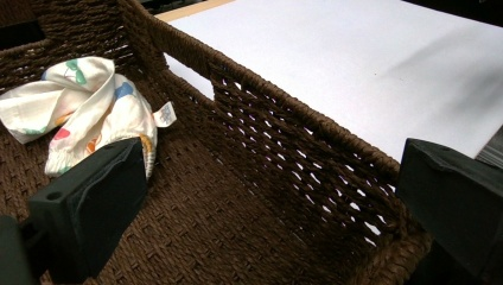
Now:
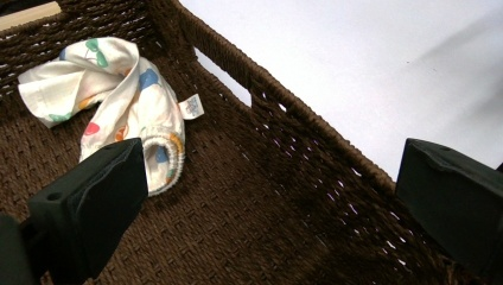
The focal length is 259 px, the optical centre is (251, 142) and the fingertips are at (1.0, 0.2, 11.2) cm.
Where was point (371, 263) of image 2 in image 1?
[345, 241]
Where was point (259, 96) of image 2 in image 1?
[218, 81]
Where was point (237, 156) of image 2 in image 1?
[211, 160]
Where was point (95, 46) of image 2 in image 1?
[75, 65]
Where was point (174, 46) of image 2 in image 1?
[150, 63]
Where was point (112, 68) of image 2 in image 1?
[90, 85]
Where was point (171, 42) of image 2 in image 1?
[147, 60]
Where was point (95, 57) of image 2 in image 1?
[74, 75]
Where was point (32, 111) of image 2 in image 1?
[6, 124]
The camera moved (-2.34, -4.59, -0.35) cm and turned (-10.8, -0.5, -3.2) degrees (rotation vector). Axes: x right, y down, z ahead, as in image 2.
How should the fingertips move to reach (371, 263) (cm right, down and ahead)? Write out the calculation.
Match in image 1: (345, 241)
Lens distortion: small
Without the rotation = (345, 241) rotated by (10.8, 0.5, 3.2) degrees = (338, 193)
Disparity in y = 193 − 263 = -70 px
Pixels from centre = 193 − 142 = 51 px
Depth = (focal length × move down − pixels from centre × move ahead) ÷ disparity = (259 × (-4.59) − 51 × (-0.35)) ÷ (-70) = (-1188.81 − (-17.85)) ÷ (-70) = -1170.96 ÷ (-70) = 16.7 cm
Right of the camera ≈ 7.9 cm
Down from the camera ≈ 7.9 cm
From the fingertips = (right, down, depth) − fingertips = (7.9, 7.9, 16.7) − (1.0, 0.2, 11.2) = (6.9, 7.7, 5.5) cm
Would the fingertips close on that exact spot? no
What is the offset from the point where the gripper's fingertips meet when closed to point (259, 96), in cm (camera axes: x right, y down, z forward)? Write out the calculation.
Match in image 1: (218, 81)
Lens distortion: small
Without the rotation = (218, 81) rotated by (10.8, 0.5, 3.2) degrees = (223, 25)
Disparity in y = 25 − 96 = -71 px
Pixels from centre = 25 − 142 = -117 px
Depth = (focal length × move down − pixels from centre × move ahead) ÷ disparity = (259 × (-4.59) − (-117) × (-0.35)) ÷ (-71) = (-1188.81 − 40.95) ÷ (-71) = -1229.76 ÷ (-71) = 17.3 cm
Right of the camera = (x − centre x) × depth ÷ focal length = (259 − 251) × 17.3 ÷ 259 = 0.5 cm
Down from the camera = (y − centre y) × depth ÷ focal length = (96 − 142) × 17.3 ÷ 259 = -3.1 cm
From the fingertips = (right, down, depth) − fingertips = (0.5, -3.1, 17.3) − (1.0, 0.2, 11.2) = (-0.5, -3.3, 6.1) cm
Would the fingertips close on that exact spot? no
